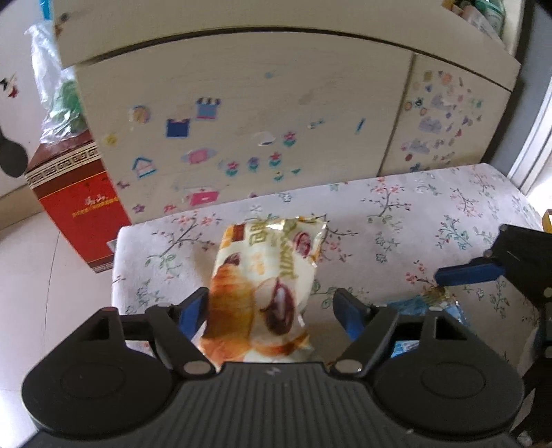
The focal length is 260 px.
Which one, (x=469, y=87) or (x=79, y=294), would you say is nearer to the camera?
(x=469, y=87)

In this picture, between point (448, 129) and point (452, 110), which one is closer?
point (452, 110)

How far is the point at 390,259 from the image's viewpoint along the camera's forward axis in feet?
0.642

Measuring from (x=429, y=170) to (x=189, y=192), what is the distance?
29.0 centimetres

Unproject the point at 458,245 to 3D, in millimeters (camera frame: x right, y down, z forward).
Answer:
(181, 14, 204)

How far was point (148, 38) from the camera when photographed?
0.356ft

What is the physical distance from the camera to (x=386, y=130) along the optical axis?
22.4cm

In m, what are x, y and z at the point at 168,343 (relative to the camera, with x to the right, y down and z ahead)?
(-0.033, 0.035, 0.071)

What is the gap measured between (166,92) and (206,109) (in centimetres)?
3.2

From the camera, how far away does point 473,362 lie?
4.7 cm

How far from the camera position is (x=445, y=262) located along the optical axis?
0.631ft

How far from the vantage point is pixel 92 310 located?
0.421 m

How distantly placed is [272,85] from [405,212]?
17.4cm

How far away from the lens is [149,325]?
86 millimetres

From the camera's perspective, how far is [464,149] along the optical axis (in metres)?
0.290

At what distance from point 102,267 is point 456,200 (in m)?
0.649

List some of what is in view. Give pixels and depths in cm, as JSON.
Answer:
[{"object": "croissant pack", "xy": [265, 286], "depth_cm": 11.8}, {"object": "red box", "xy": [76, 206], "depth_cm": 34.5}, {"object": "floral-covered bench", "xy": [396, 224], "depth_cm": 22.4}, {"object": "sticker-covered cabinet", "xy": [258, 113], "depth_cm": 17.7}]

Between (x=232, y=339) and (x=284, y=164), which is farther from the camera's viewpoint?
(x=284, y=164)
